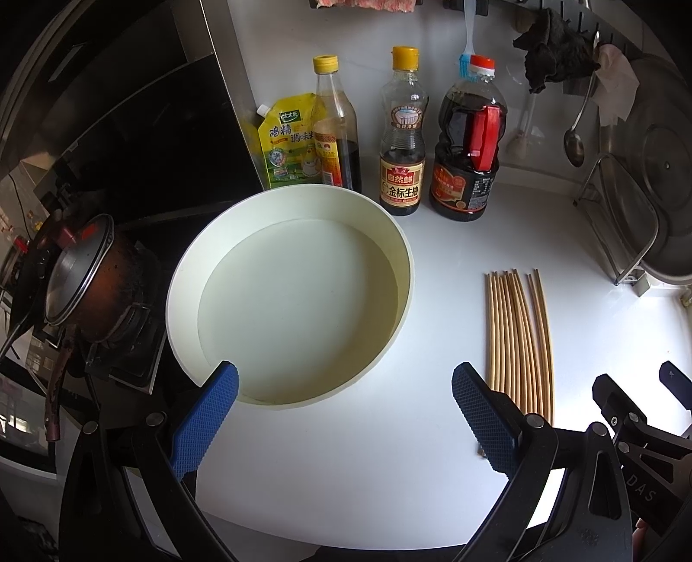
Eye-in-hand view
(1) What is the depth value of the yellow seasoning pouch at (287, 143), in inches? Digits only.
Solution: 16.4
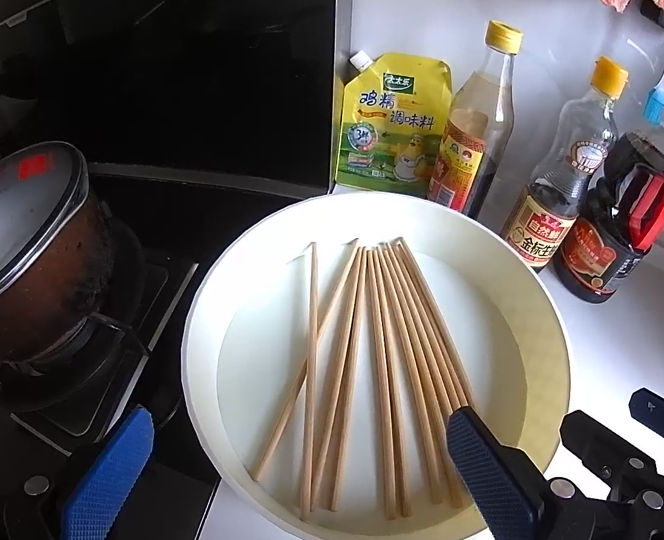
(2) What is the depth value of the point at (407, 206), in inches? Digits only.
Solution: 13.5
